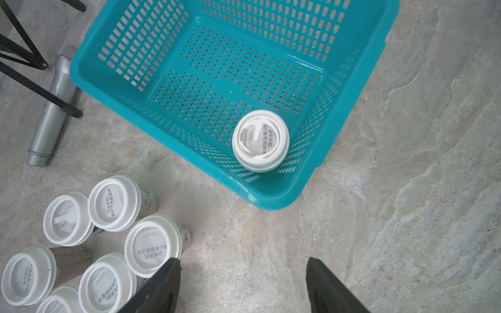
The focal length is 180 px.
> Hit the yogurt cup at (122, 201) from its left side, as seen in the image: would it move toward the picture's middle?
yes
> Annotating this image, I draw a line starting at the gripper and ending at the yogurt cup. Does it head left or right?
left
